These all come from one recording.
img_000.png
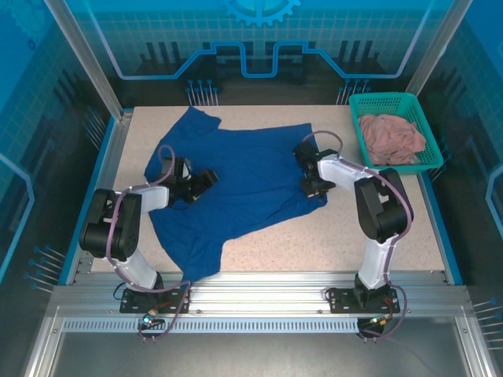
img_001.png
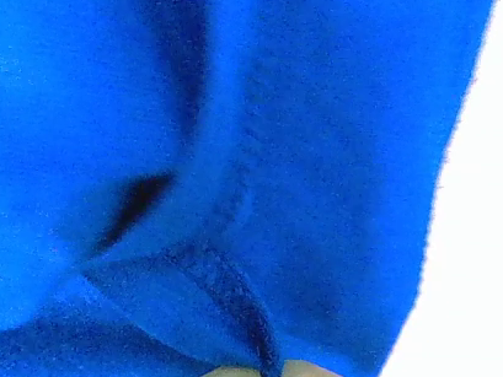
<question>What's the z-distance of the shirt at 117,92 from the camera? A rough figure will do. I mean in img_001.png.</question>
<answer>~8 centimetres.</answer>
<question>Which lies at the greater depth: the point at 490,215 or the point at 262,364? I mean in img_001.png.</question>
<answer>The point at 490,215.</answer>
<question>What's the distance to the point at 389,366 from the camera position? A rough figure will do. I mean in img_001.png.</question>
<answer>~12 centimetres.</answer>
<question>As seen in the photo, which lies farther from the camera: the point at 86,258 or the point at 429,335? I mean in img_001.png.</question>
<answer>The point at 429,335.</answer>
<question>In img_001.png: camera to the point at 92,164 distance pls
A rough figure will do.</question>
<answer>~9 centimetres.</answer>
